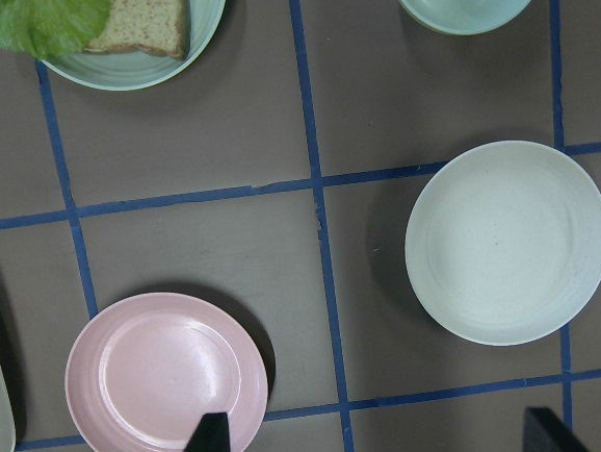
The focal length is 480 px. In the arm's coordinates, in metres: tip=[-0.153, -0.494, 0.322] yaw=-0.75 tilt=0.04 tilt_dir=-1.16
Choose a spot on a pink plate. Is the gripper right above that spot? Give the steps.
Pink plate: pixel (162, 359)
Spot straight below the gripper: (338, 261)
Gap right in the picture ≈ -0.185 m
Gap up in the picture ≈ -0.100 m
Picture right, in the arm's axes = (cos(yaw), sin(yaw)) = (cos(-0.75), sin(-0.75)) = (0.732, -0.682)
Picture up, in the arm's axes = (-sin(yaw), cos(yaw)) = (0.682, 0.732)
Move = gap right × picture right + gap up × picture up = -0.185 × (0.732, -0.682) + (-0.100) × (0.682, 0.732) = (-0.204, 0.053) m
Target = tip + move = (-0.153, -0.494) + (-0.204, 0.053) = (-0.357, -0.441) m
Distance to move = √((-0.204)² + 0.053²) = 0.211 m
Lined up (within 0.02 m)? 0.211 ≥ 0.02, so no
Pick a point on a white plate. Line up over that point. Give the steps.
White plate: pixel (506, 245)
Spot straight below the gripper: (338, 261)
Gap right in the picture ≈ 0.171 m
Gap up in the picture ≈ 0.013 m
Picture right, in the arm's axes = (cos(yaw), sin(yaw)) = (cos(-0.75), sin(-0.75)) = (0.732, -0.682)
Picture up, in the arm's axes = (-sin(yaw), cos(yaw)) = (0.682, 0.732)
Move = gap right × picture right + gap up × picture up = 0.171 × (0.732, -0.682) + 0.013 × (0.682, 0.732) = (0.134, -0.107) m
Target = tip + move = (-0.153, -0.494) + (0.134, -0.107) = (-0.019, -0.601) m
Distance to move = √(0.134² + (-0.107)²) = 0.171 m
Lined up already (within 0.02 m)? 0.171 ≥ 0.02, so no
